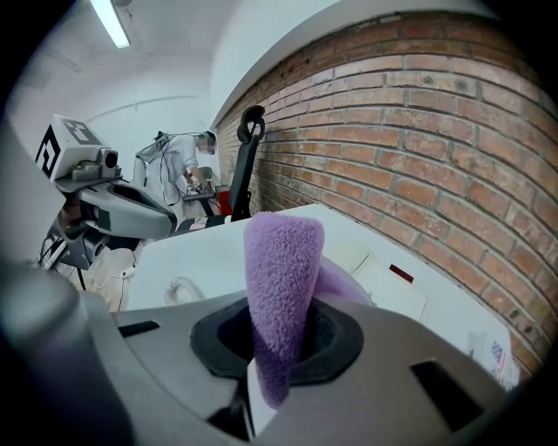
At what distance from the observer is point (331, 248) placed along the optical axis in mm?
299

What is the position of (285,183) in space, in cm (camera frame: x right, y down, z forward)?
(3.1, -21.3, 70.1)

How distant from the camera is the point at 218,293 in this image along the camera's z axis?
0.593 ft

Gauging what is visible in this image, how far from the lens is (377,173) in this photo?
1.022 feet

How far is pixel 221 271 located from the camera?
0.222 m

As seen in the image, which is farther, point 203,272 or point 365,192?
point 365,192

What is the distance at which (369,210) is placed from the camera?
1.186 feet

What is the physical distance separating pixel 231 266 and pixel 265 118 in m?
0.891

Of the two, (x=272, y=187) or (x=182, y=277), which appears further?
(x=272, y=187)

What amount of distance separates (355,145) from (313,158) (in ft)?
0.609

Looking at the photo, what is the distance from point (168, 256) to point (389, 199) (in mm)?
573

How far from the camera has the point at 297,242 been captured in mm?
60

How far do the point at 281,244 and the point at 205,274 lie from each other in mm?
219

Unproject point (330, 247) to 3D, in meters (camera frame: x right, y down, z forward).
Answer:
(0.122, 0.061, 0.302)

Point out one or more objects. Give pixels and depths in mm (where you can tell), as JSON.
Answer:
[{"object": "cloth", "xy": [282, 287], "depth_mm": 56}, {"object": "ceiling strip light", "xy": [112, 22]}]

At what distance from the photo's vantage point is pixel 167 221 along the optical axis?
0.108 m

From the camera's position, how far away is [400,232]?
291mm

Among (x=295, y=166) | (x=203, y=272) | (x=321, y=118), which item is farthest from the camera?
(x=295, y=166)
